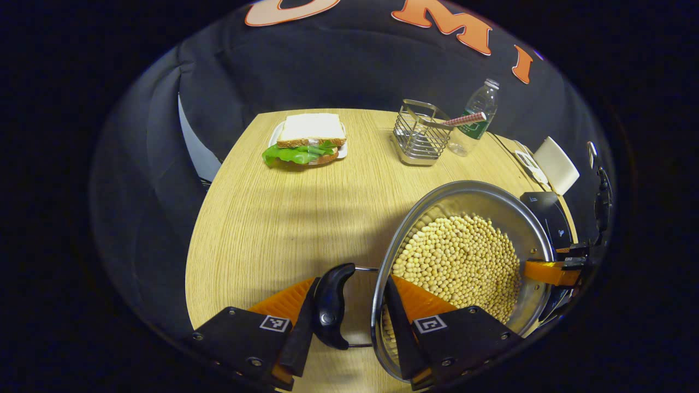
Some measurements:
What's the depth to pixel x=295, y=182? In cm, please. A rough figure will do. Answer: About 25 cm from the camera.
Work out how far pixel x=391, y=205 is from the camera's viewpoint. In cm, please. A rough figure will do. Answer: The camera is 24 cm from pixel x=391, y=205.
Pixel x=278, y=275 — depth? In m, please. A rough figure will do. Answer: 0.17 m.
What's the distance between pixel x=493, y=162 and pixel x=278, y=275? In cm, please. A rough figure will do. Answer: Somewhere around 54 cm.
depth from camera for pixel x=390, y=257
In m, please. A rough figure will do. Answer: It's about 0.12 m away.
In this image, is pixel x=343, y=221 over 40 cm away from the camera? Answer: no
